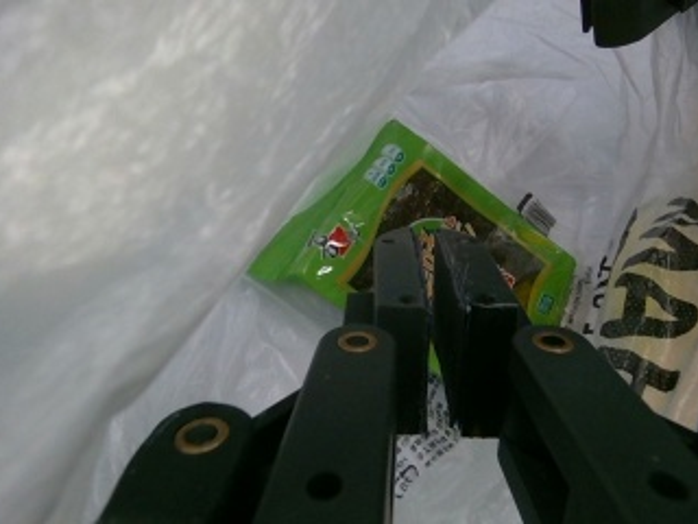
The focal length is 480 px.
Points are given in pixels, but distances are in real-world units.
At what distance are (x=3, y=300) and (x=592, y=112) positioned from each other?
1.149 feet

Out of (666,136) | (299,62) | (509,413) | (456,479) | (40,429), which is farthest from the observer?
(666,136)

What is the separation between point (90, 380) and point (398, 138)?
0.585 feet

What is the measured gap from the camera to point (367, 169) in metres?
0.24

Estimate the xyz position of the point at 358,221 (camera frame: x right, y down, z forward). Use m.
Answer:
(0.005, -0.019, 0.223)

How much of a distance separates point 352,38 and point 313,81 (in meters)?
0.04

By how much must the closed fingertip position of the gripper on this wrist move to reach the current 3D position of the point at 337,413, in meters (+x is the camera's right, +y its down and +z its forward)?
(-0.018, 0.016, -0.054)

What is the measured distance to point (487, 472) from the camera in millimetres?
217

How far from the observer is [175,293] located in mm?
212

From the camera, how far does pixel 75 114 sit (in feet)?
0.74

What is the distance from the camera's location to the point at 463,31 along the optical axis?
0.31 metres

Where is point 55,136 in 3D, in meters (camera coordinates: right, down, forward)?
(-0.131, -0.056, 0.219)

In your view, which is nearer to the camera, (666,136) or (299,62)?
(299,62)

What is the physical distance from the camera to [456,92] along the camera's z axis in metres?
0.29

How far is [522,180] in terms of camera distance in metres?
0.28

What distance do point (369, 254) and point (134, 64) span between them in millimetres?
152

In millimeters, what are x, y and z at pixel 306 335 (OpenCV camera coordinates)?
(-19, 34, 223)

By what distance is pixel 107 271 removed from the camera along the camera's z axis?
0.21 metres

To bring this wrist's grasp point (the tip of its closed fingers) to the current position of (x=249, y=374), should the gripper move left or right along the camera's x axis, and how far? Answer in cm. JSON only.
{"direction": "left", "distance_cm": 6.0}

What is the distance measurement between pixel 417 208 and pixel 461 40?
147 mm

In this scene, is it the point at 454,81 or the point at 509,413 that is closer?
the point at 509,413

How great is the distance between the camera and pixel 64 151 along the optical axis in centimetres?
21.8

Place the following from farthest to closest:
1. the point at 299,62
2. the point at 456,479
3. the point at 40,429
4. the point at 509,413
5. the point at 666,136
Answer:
the point at 666,136, the point at 299,62, the point at 456,479, the point at 40,429, the point at 509,413

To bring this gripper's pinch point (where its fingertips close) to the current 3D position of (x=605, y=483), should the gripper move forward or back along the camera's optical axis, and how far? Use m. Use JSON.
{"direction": "back", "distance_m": 0.067}

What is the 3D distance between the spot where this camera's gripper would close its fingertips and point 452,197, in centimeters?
14.6

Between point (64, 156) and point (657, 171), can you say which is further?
point (657, 171)
